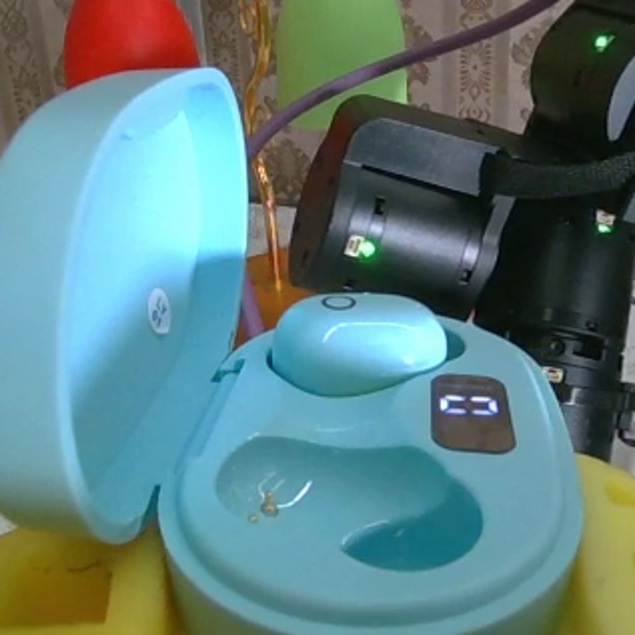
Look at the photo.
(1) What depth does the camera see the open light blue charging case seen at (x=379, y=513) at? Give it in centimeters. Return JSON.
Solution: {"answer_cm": 7.2}
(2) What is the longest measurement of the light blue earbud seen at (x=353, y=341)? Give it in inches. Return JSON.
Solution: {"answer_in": 0.8}
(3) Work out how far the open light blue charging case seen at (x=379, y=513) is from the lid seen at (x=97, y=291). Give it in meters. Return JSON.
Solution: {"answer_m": 0.033}
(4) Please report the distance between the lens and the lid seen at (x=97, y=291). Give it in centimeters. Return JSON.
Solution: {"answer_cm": 7.1}
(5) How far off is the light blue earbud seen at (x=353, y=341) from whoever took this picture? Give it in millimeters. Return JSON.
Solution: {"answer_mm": 88}
